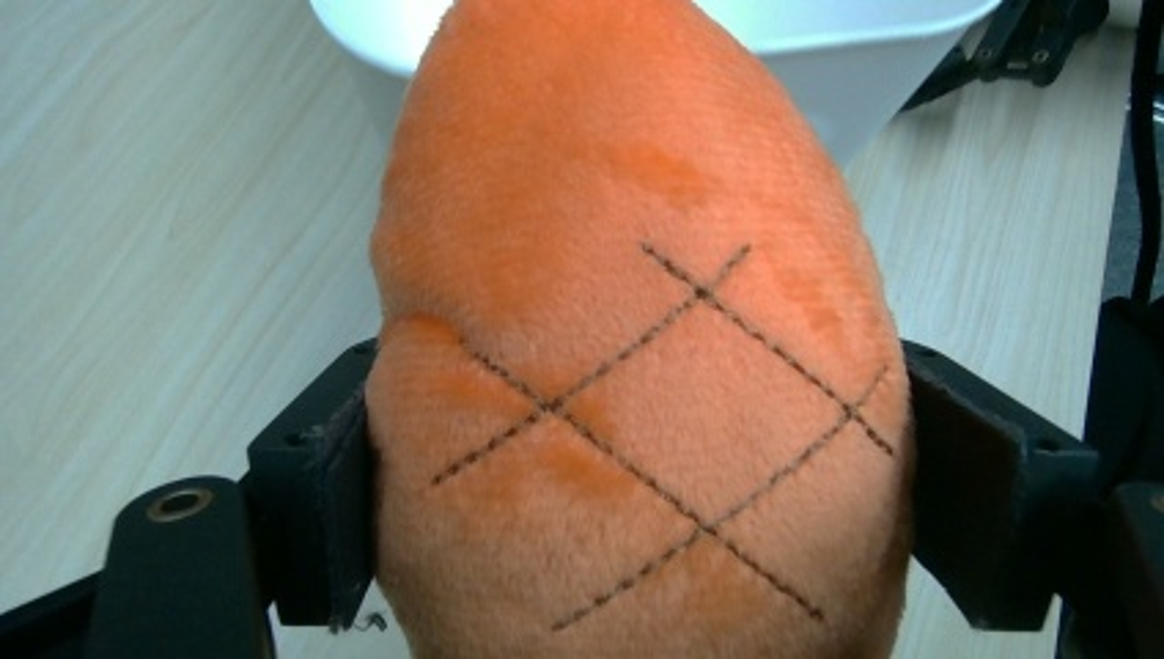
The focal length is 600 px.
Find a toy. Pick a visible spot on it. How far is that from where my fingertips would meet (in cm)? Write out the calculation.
Where the fingertips would meet: pixel (632, 369), depth: about 11.4 cm
Toy: pixel (632, 372), depth: about 6.1 cm
Ahead = object depth - fingertip depth = 6.1 - 11.4 = -5.3 cm
Right of the fingertips: about -0.4 cm
Down from the fingertips: about -0.3 cm
Total distance = sqrt(ahead^2 + right^2 + down^2) = sqrt((-5.3)^2 + (-0.4)^2 + (-0.3)^2) = 5.3 cm
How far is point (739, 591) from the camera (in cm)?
6.2
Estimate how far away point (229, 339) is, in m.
0.261
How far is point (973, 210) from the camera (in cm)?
30.1
